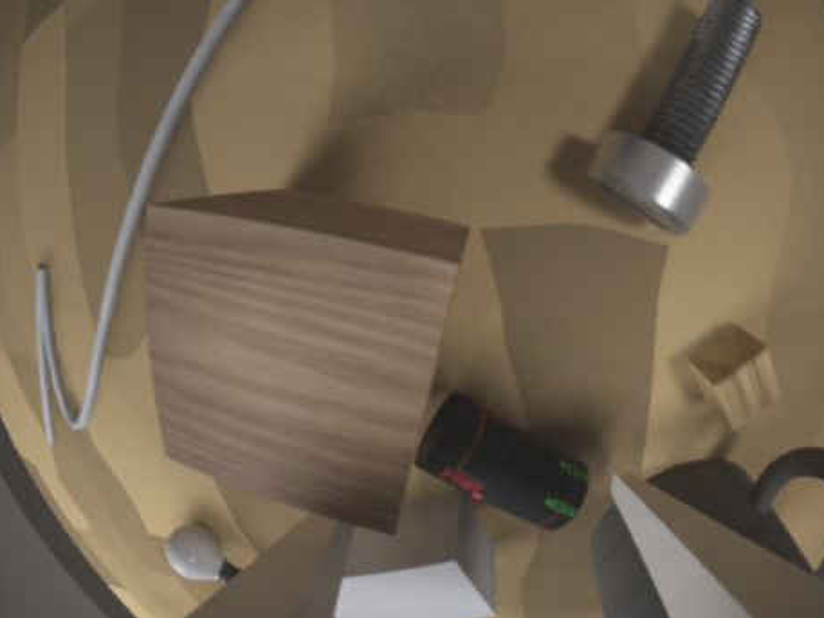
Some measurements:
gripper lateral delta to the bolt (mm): right: 41
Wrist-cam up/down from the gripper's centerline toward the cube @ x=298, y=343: up
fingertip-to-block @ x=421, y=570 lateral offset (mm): left: 22
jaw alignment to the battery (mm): right: 2 and up: 19
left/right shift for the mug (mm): right: 87
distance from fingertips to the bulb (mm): 147
